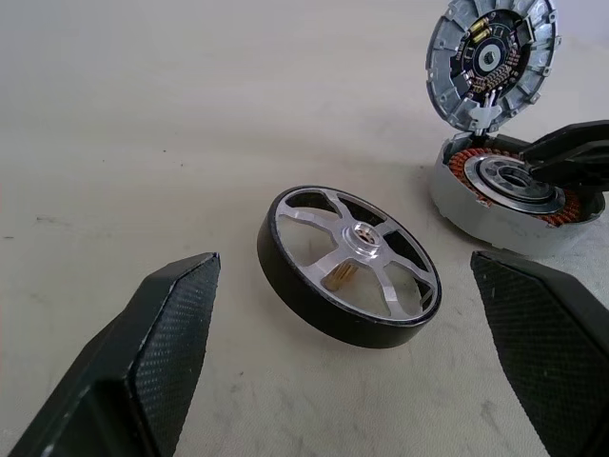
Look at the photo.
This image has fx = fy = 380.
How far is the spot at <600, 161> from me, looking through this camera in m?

about 0.19 m

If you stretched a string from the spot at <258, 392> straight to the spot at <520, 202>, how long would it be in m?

about 0.18 m

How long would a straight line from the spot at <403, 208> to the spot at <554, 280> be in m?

about 0.16 m

